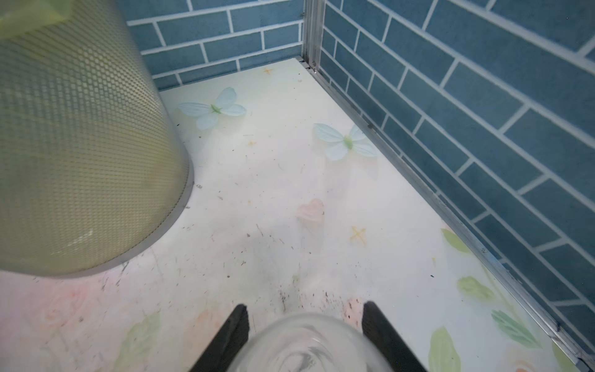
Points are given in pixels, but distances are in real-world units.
So how far is the point at (x=445, y=228) from the point at (x=129, y=203)? Roughly is fine.
=> 0.37 m or so.
distance from camera to the point at (x=412, y=89)? Roughly is fine.
=> 0.34 m.
What distance separates the point at (x=67, y=343) from the camera? Roughly is fine.
=> 0.20 m from the camera.
I'd like the distance from the camera to the point at (x=245, y=126). Roughly is fine.
=> About 0.37 m from the camera.
